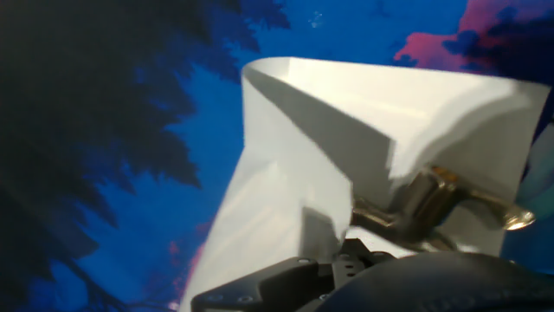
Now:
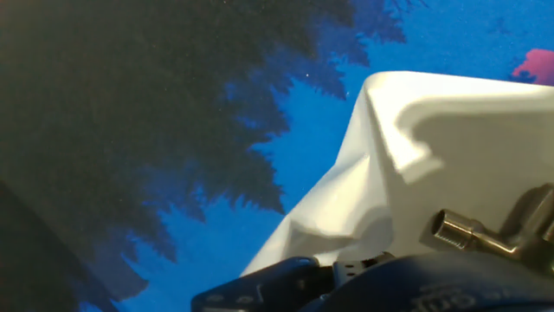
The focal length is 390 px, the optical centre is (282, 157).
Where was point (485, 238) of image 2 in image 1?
[365, 214]
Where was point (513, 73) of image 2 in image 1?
[395, 57]
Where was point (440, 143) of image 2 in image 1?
[329, 125]
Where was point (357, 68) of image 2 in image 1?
[248, 54]
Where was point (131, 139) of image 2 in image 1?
[65, 121]
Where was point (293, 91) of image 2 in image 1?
[194, 76]
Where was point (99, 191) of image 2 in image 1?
[48, 166]
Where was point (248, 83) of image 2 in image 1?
[156, 69]
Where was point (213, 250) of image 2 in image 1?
[146, 218]
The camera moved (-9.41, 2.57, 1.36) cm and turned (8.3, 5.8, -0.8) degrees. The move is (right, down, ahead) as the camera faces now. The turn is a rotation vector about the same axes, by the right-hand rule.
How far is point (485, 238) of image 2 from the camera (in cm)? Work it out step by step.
Same point in image 1: (365, 214)
Lens distortion: small
Corrected for the turn = (365, 214) rotated by (-8.3, -5.8, 0.8) degrees = (325, 273)
Parallax in x = 325 - 485 = -160 px
Pixels from centre = 325 - 282 = 43 px
Depth = (focal length * move right - pixels from centre * move ahead) / parallax = (390 * (-9.41) - 43 * 1.36) / (-160) = (-3669.9 - 58.48) / (-160) = -3728.38 / (-160) = 23.3 cm
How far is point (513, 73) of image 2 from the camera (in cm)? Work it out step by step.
Same point in image 1: (395, 57)
Lens distortion: small
Corrected for the turn = (395, 57) rotated by (-8.3, -5.8, 0.8) degrees = (352, 118)
Parallax in x = 352 - 513 = -161 px
Pixels from centre = 352 - 282 = 70 px
Depth = (focal length * move right - pixels from centre * move ahead) / parallax = (390 * (-9.41) - 70 * 1.36) / (-161) = (-3669.9 - 95.2) / (-161) = -3765.1 / (-161) = 23.4 cm
